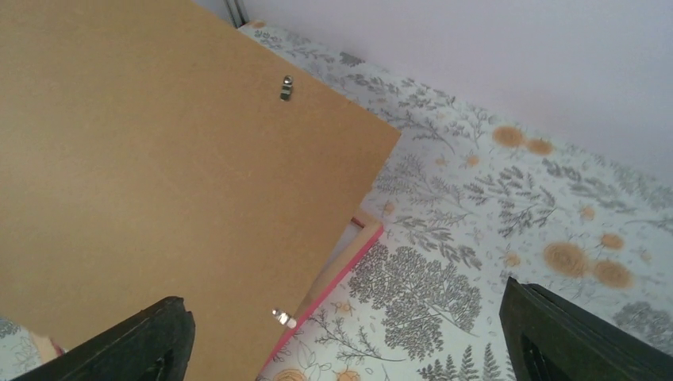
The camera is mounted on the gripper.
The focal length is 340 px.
**Relative to the claw's center line in the wrist camera, how far up or down is the small metal clip near (286,90)?**
up by 1.0 inches

**How far ahead along the tool axis is the small metal clip near (286,90) from the TCP?**
approximately 9.1 inches

**Relative to the gripper, how far over to the left or right is the small metal clip near (286,90)?**
left by 2.1 inches

